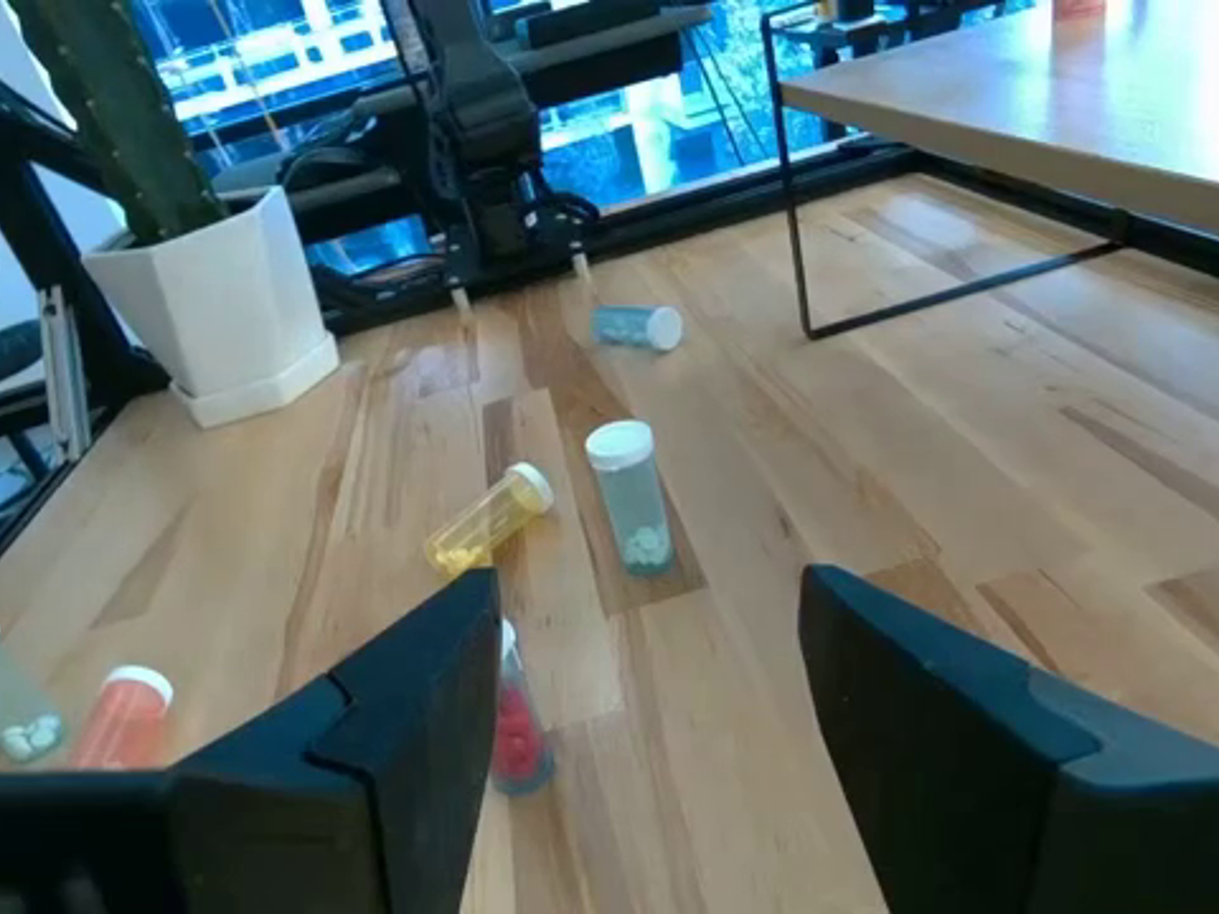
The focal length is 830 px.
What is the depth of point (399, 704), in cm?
6.9
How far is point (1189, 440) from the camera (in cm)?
32.9
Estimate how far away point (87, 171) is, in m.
0.629
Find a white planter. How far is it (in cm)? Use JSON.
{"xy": [209, 293], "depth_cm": 55.5}
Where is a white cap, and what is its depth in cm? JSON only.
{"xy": [623, 443], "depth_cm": 32.0}
